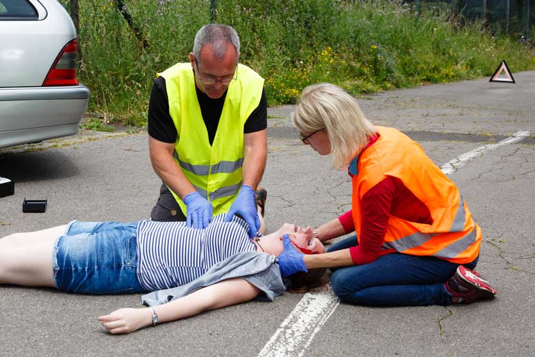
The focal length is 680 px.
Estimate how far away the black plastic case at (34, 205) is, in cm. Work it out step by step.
Edge pixels: (22, 206), (46, 206)
True size ≈ 18.6 cm
Size in pixels = 46 − 22 = 24 px
Distance from the camera = focal length × true size / size in pixels = 680 × 18.6 / 24 = 527.0 cm
